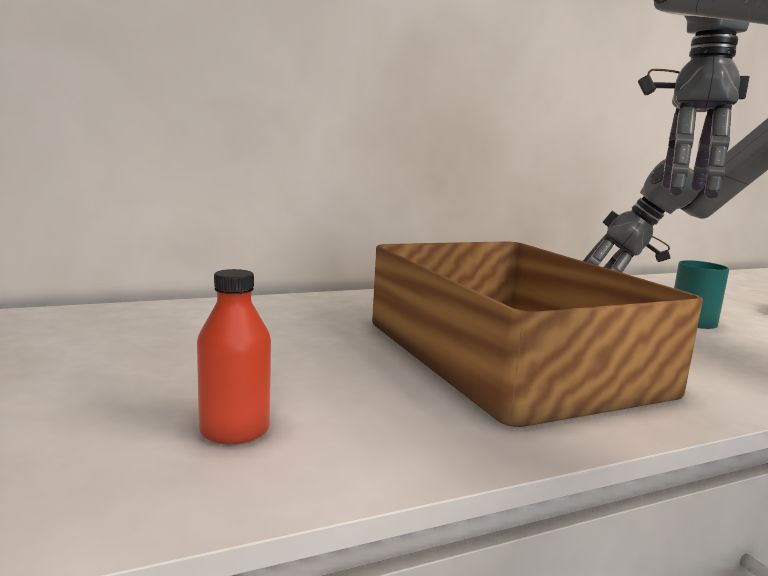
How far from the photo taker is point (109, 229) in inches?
48.37

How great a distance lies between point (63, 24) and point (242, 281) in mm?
777

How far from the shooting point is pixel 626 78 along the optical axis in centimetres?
166.2

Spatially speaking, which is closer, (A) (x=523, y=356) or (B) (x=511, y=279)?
(A) (x=523, y=356)

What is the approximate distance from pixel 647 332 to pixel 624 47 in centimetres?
110.5

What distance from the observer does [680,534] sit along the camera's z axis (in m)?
0.803

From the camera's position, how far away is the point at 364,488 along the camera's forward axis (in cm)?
63.7

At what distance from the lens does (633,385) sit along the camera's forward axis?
2.819 ft

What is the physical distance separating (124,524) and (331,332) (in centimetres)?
60.6

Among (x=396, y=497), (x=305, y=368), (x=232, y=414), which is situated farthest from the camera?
(x=305, y=368)

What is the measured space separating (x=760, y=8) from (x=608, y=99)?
1.016 meters

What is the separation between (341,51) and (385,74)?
4.56 inches

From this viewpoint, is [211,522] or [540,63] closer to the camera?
[211,522]

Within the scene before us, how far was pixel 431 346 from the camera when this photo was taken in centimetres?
96.4

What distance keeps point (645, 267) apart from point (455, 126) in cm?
82.0

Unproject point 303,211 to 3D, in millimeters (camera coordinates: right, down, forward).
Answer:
(-186, -177, 1384)

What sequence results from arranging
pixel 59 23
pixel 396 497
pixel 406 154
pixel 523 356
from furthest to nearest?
pixel 406 154, pixel 59 23, pixel 523 356, pixel 396 497

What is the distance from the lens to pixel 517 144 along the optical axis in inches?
61.91

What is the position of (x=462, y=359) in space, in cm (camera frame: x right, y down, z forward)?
(11.5, 10.5, 87.8)

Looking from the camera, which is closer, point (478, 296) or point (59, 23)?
point (478, 296)

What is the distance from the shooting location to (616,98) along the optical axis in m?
1.665

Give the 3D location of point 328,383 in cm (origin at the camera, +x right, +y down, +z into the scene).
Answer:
(-8.3, 14.3, 90.0)

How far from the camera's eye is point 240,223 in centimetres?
133.3
